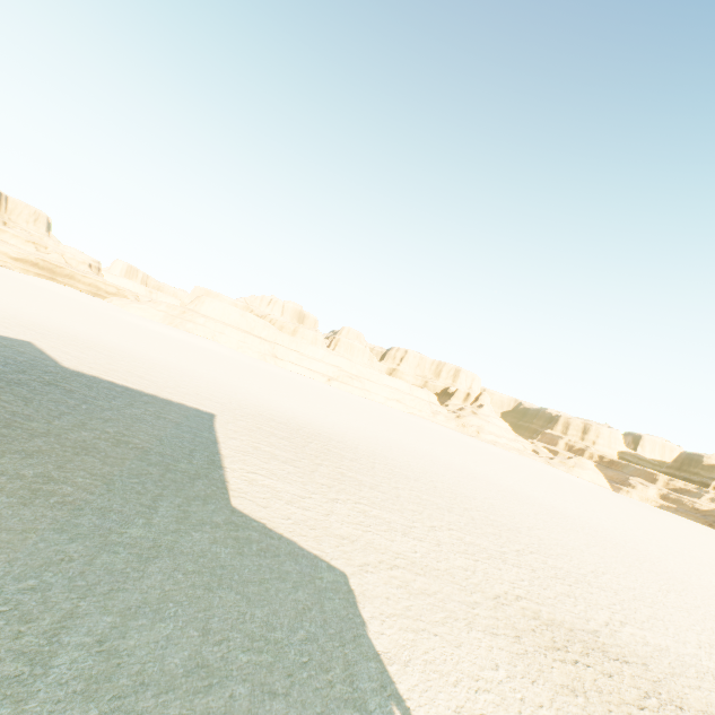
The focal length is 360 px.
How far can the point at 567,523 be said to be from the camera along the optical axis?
23.0m

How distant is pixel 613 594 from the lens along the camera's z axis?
12.6m

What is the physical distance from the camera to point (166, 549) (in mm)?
6276

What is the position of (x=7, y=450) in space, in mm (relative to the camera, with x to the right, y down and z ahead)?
(-7317, 1953, 7552)

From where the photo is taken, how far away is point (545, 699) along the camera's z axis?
6009 mm

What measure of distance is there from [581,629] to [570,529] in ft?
48.7

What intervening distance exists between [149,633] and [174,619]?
1.23 ft

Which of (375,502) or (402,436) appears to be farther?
(402,436)

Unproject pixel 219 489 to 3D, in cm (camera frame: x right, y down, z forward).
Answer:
(-359, 346, 939)

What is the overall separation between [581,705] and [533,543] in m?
9.99

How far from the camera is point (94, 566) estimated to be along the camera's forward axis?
5.31 m

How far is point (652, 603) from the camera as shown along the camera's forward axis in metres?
13.2

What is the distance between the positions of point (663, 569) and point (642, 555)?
1966 mm

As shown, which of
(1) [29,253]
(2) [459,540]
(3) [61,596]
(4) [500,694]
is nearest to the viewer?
(3) [61,596]

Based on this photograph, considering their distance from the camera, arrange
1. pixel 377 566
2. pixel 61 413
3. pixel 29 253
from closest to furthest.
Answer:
pixel 377 566 → pixel 61 413 → pixel 29 253

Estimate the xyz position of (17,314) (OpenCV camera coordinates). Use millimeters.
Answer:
(-23466, -2901, 24978)

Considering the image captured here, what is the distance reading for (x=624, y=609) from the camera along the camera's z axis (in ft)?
37.8

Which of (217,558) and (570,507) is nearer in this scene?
(217,558)

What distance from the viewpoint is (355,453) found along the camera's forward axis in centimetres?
2032

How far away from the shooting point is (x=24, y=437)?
27.3 feet

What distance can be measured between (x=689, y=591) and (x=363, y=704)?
21079mm

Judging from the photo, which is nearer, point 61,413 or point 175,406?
point 61,413

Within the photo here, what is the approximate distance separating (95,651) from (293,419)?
19.8 m
